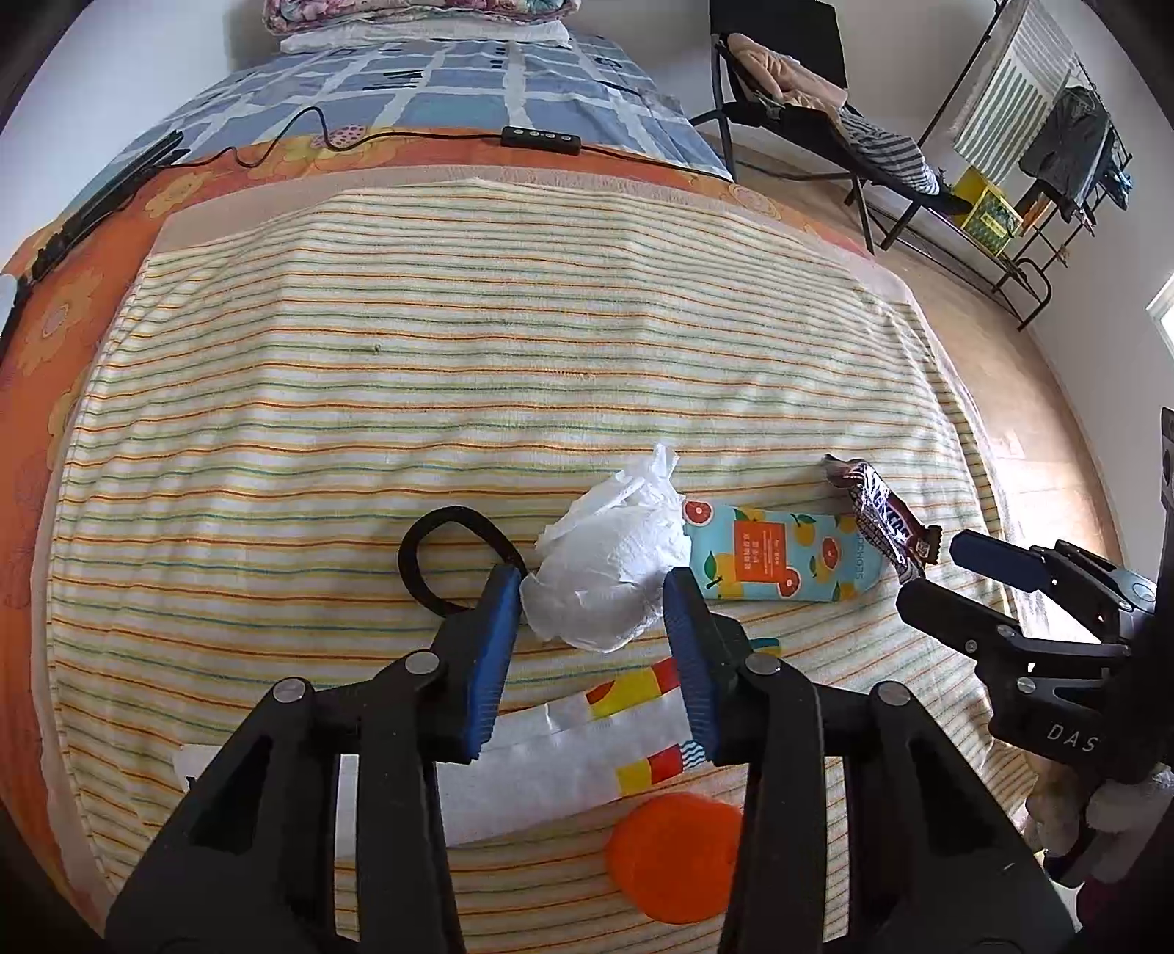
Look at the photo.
Okay, the white tissue at <593, 594> versus the remote: which one's closer to the camera?
a. the remote
b. the white tissue
b. the white tissue
Given the striped towel at <360, 362> and the orange lid, return the one closer to the camera.
a. the striped towel
b. the orange lid
b. the orange lid
Teleop here, how wide is the white tissue at <593, 594> so I can set the jaws?
a. 3.6 inches
b. 2.0 inches
c. 0.6 inches
d. 1.2 inches
b. 2.0 inches
